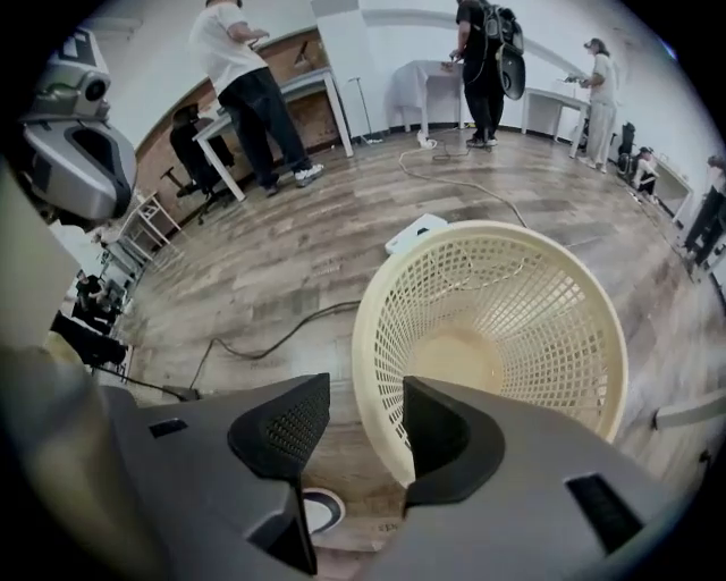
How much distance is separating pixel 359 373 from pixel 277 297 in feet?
1.628

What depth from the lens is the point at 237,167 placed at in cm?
143.6

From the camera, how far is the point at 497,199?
0.578m

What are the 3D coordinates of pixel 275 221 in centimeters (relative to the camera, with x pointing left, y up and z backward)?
(48.7, 37.1, -81.8)

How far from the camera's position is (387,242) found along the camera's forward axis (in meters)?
0.549

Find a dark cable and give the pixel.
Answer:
[262,355]

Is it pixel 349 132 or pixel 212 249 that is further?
pixel 349 132

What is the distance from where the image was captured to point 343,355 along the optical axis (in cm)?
37.8

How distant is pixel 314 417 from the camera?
77mm

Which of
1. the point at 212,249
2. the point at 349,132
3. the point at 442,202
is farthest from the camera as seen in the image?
the point at 349,132

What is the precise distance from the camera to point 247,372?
1.286 feet

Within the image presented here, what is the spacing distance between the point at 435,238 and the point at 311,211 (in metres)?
0.774

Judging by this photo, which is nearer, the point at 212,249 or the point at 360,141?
the point at 212,249

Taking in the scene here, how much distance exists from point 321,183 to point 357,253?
76.3 cm

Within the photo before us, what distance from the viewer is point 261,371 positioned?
0.388 meters

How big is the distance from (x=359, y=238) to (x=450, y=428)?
59.1 cm

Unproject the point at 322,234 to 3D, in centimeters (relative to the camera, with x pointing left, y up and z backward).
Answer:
(17.1, 22.5, -65.0)

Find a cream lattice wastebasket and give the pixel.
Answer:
[499, 339]

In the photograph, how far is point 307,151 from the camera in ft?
5.005
